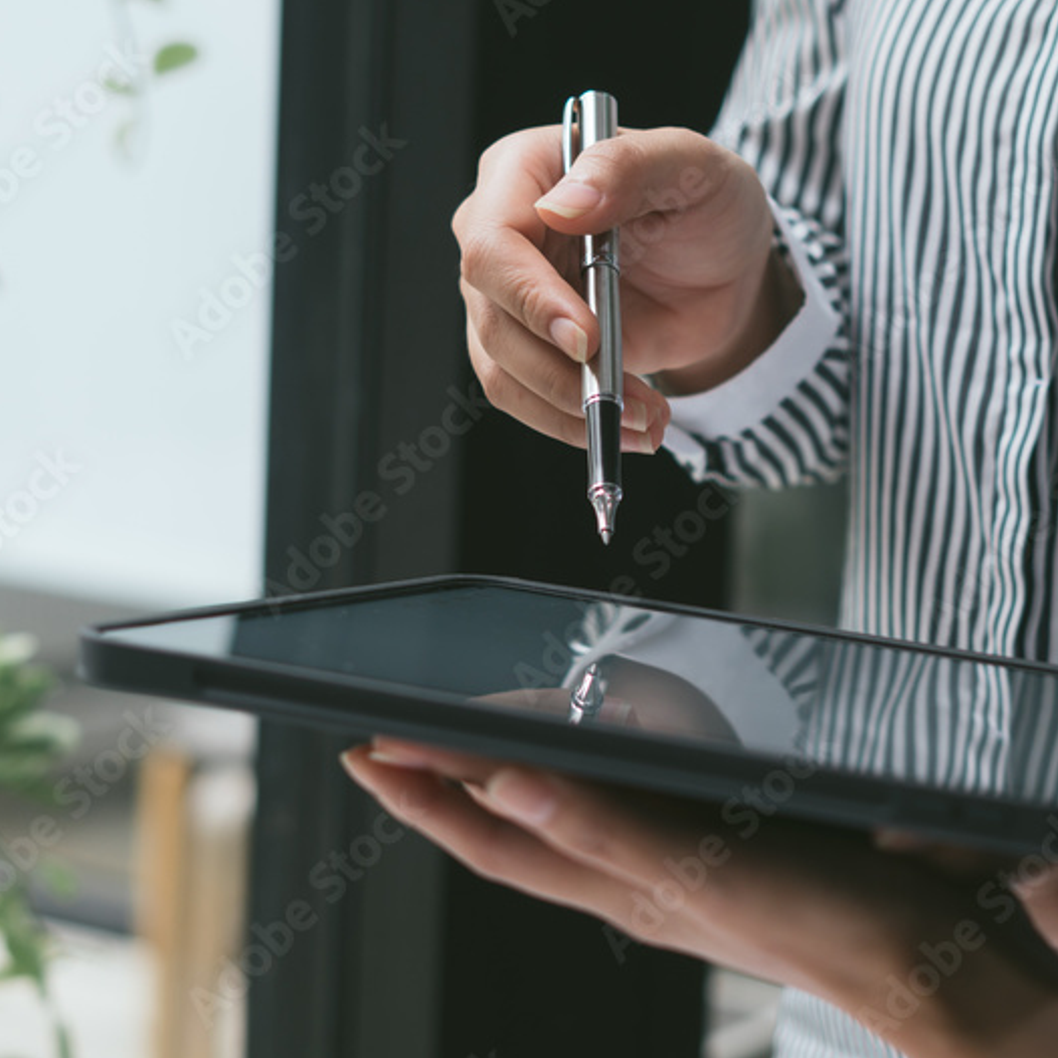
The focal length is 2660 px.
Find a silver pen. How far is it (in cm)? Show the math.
Location: (606, 312)
Opposite edges: (590, 91), (606, 542)
Apparent size = √((606 - 590)² + (542 - 91)²) = 451 px
Actual size ≈ 11.1 cm
Distance = focal length · actual size / apparent size = 2660 · 11.1 / 451 = 65.5 cm
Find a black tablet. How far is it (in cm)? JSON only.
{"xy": [747, 707], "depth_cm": 53.6}
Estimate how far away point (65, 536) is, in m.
0.946
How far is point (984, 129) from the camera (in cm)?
73.0
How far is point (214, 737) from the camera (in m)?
0.989
